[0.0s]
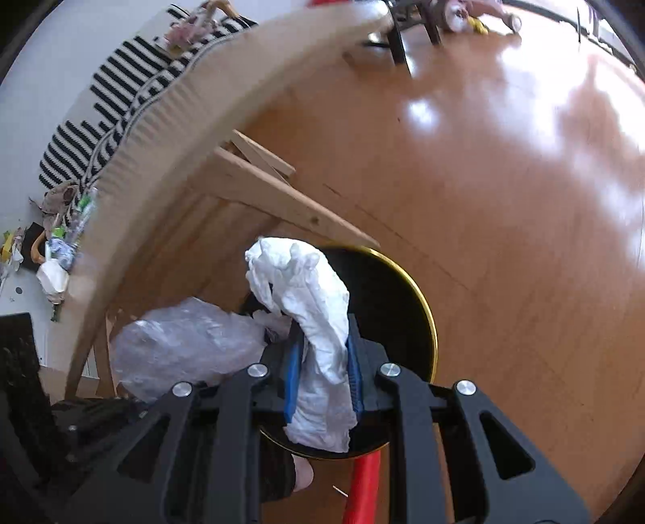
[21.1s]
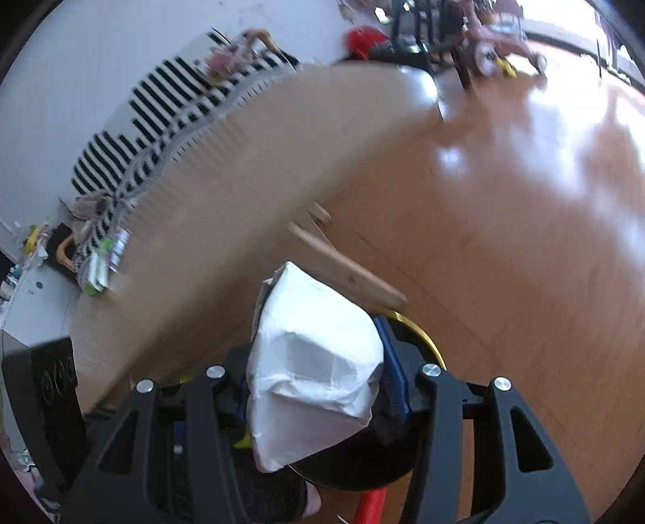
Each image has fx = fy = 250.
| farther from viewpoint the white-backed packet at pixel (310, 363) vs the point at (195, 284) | point at (195, 284) |
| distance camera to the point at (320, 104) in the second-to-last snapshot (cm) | 84.1 |
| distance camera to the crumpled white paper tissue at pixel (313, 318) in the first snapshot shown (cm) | 11.0 |
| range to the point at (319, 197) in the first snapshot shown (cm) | 66.4 |
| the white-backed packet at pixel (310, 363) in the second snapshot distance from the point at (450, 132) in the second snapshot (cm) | 104.1 |
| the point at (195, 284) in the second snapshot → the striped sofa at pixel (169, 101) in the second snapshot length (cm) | 163.6 |
